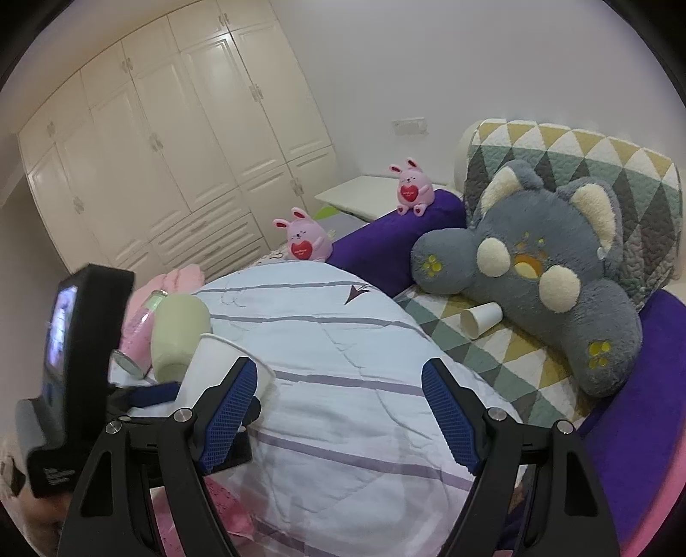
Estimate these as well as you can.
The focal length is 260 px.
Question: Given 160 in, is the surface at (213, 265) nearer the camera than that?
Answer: Yes

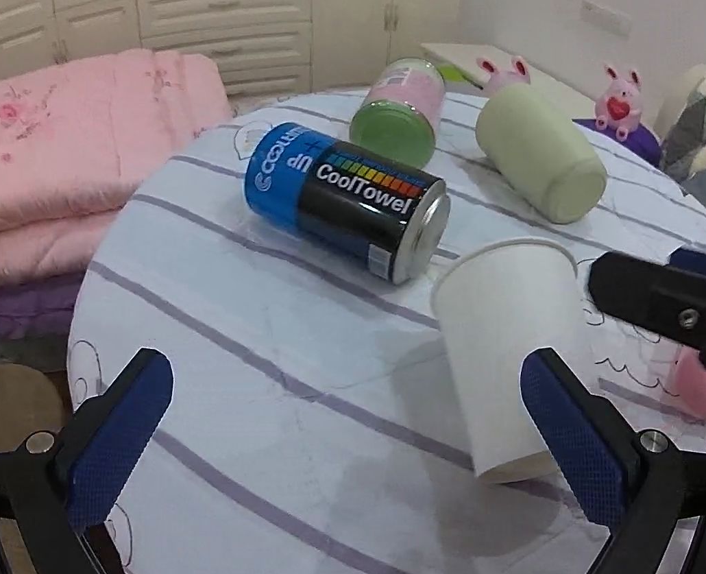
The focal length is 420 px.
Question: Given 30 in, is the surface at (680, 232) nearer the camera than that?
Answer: Yes

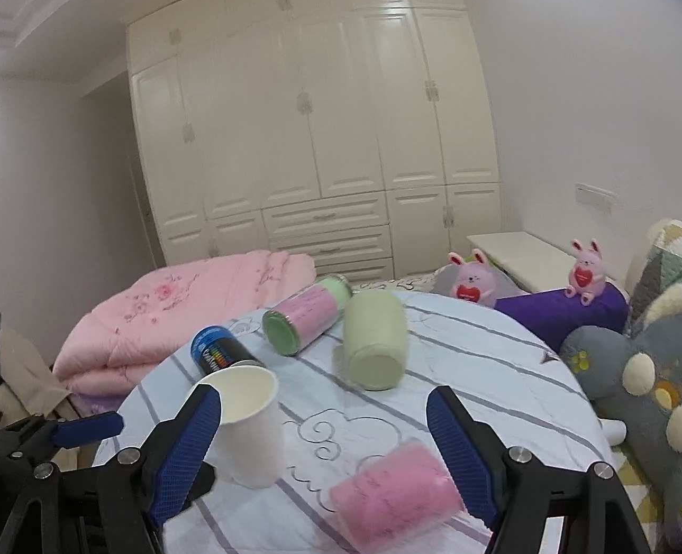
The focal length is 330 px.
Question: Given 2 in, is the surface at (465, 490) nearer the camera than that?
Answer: No

